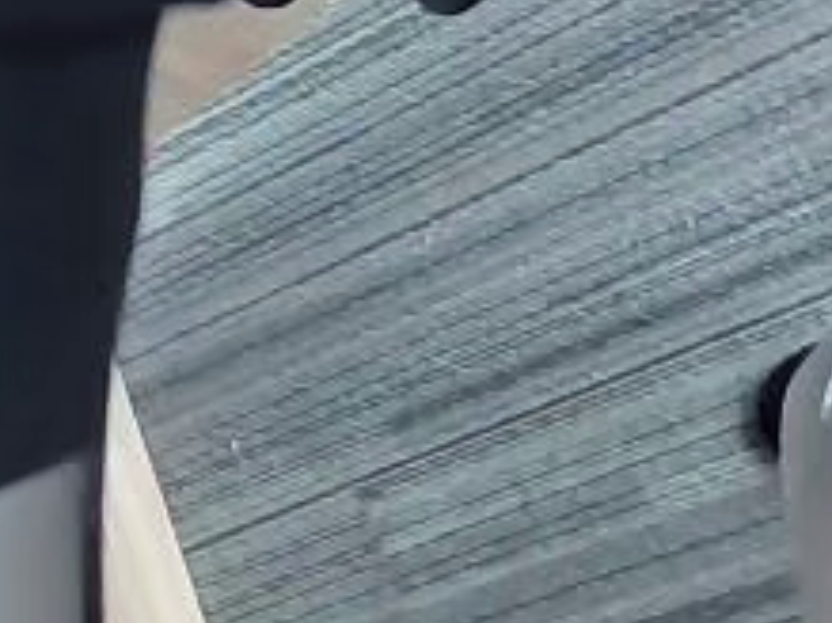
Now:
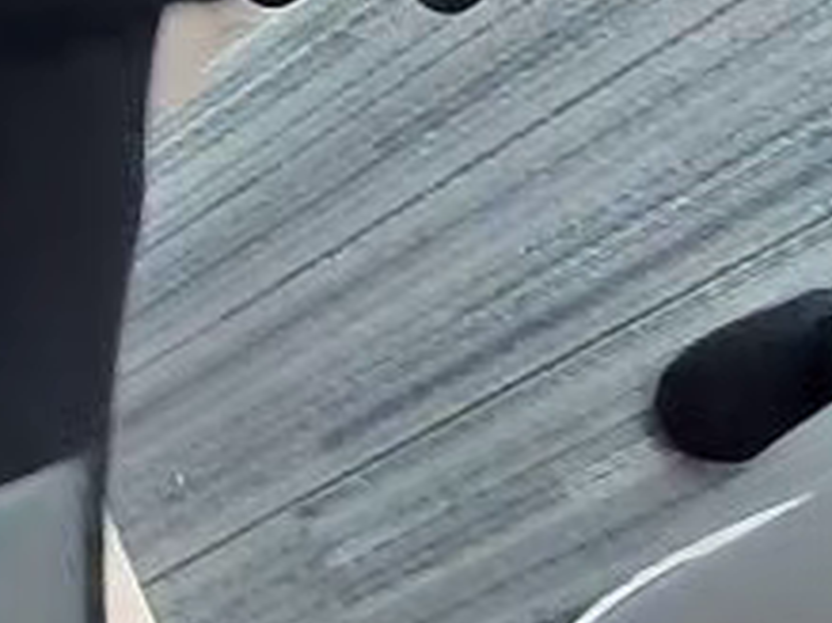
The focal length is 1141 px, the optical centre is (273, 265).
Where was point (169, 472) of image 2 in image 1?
[222, 437]
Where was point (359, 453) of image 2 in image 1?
[428, 438]
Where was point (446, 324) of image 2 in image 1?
[537, 313]
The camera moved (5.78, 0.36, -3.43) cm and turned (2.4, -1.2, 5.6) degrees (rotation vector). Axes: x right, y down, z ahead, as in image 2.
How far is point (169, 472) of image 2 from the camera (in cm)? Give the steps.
Match in image 1: (222, 437)
Lens distortion: small
Corrected for the turn = (222, 437) rotated by (-2.4, 1.2, -5.6) degrees = (265, 489)
Disparity in x = 265 - 169 = 96 px
Pixels from centre = 265 - 273 = -8 px
Depth = (focal length * move right - pixels from centre * move ahead) / disparity = (1141 * 5.78 - (-8) * (-3.43)) / 96 = (6594.98 - 27.44) / 96 = 6567.54 / 96 = 68.4 cm
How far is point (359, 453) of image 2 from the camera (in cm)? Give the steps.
Match in image 1: (428, 438)
Lens distortion: small
Corrected for the turn = (428, 438) rotated by (-2.4, 1.2, -5.6) degrees = (472, 470)
Disparity in x = 472 - 359 = 113 px
Pixels from centre = 472 - 273 = 199 px
Depth = (focal length * move right - pixels from centre * move ahead) / disparity = (1141 * 5.78 - 199 * (-3.43)) / 113 = (6594.98 - (-682.57)) / 113 = 7277.55 / 113 = 64.4 cm
